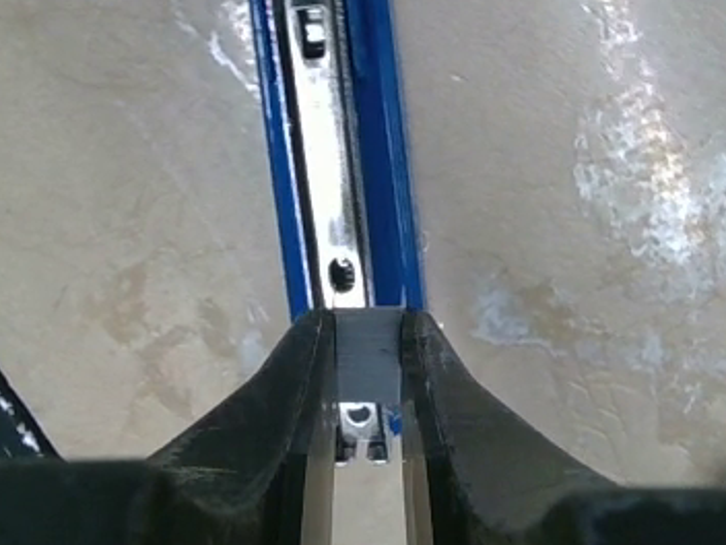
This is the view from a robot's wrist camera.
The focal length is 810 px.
(1) I want to know how far the staples at x=368, y=349 is from the camera.
Solution: 5.5 in
(2) Tell me how far it is between the staples at x=368, y=349 and pixel x=118, y=120.
Solution: 4.2 in
(3) Which of these is closer to the viewer: pixel x=213, y=382 or pixel x=298, y=34?
Solution: pixel x=298, y=34
(4) What distance separates pixel x=215, y=246 from the camera?
Solution: 8.7 in
(5) Can you tell how far pixel x=522, y=304 is from the camera?
Solution: 8.6 in
(6) Which of pixel x=110, y=56 or pixel x=254, y=399 is the shorter distance from the camera?
Solution: pixel x=254, y=399
(7) How far from the camera would you say pixel x=118, y=120 is?
Solution: 8.2 in
